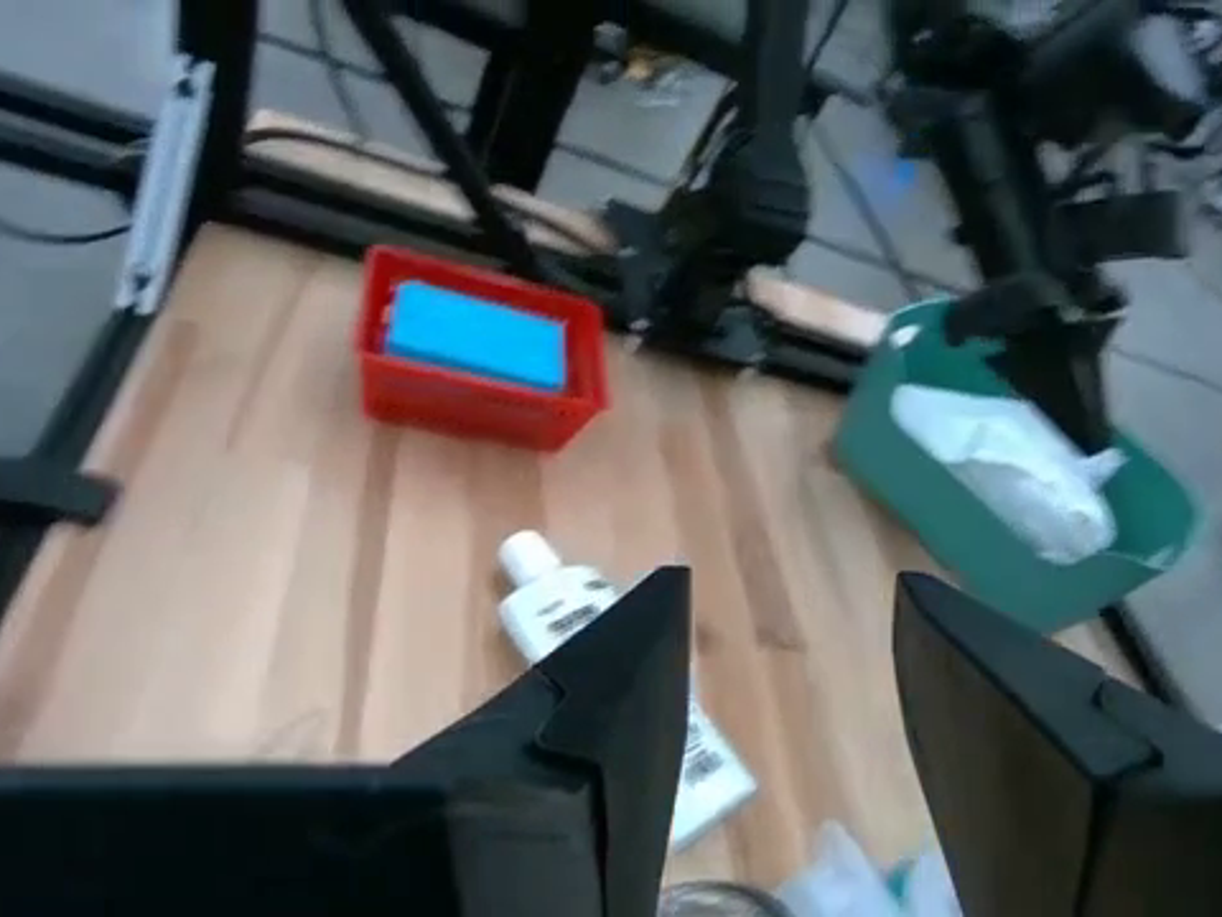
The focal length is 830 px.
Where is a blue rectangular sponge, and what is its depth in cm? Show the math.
Location: (456, 332)
Edge pixels: (390, 314), (563, 356)
Span in pixels = √((563 − 390)² + (356 − 314)²) = 178 px
True span ≈ 10.6 cm
Depth = focal length × true span ÷ span in pixels = 830 × 10.6 ÷ 178 = 49.4 cm
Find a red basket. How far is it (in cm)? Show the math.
Location: (441, 398)
Edge pixels: (359, 328), (603, 377)
Span in pixels = √((603 − 359)² + (377 − 328)²) = 249 px
True span ≈ 15.1 cm
Depth = focal length × true span ÷ span in pixels = 830 × 15.1 ÷ 249 = 50.3 cm
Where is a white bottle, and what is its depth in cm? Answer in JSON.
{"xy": [558, 599], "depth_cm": 42.9}
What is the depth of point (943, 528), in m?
0.64
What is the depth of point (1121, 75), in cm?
39.2
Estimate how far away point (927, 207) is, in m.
4.43
